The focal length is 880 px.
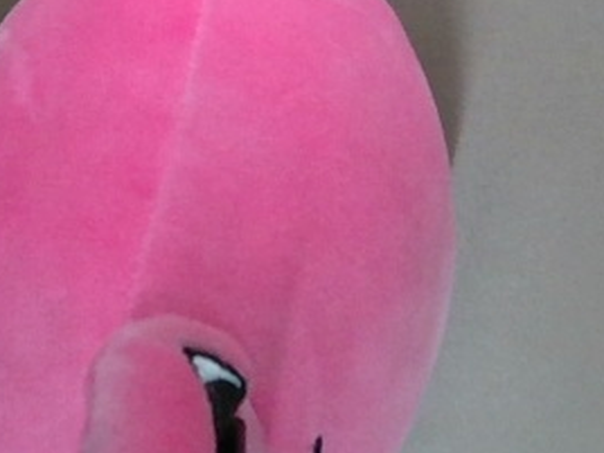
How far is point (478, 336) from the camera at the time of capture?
0.294m

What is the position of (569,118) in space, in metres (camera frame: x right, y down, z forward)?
(0.077, -0.032, 0.259)

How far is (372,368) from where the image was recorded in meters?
0.179

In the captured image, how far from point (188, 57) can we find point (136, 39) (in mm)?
12

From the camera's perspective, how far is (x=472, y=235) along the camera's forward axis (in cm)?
27.9

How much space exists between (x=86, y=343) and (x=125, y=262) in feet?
0.053

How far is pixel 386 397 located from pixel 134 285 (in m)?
0.060

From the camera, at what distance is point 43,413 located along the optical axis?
159mm

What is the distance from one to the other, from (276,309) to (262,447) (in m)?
0.025

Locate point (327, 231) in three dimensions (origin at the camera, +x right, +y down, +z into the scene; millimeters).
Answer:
(5, 1, 169)

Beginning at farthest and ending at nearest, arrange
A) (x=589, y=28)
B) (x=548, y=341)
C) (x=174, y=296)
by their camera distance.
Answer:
(x=548, y=341) → (x=589, y=28) → (x=174, y=296)

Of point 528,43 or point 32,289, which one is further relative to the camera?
point 528,43

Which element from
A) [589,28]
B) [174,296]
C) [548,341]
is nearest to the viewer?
[174,296]

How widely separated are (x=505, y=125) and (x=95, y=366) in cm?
16.3

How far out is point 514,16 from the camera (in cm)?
24.9

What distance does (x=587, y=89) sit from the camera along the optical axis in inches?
10.04

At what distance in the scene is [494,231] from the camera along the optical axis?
277 millimetres

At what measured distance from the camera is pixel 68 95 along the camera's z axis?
168 millimetres

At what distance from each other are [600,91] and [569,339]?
8.2cm

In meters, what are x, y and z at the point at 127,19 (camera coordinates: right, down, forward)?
(-0.035, -0.041, 0.170)

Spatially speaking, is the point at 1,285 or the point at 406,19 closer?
the point at 1,285

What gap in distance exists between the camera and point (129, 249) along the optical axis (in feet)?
0.517

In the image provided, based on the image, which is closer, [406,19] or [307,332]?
[307,332]
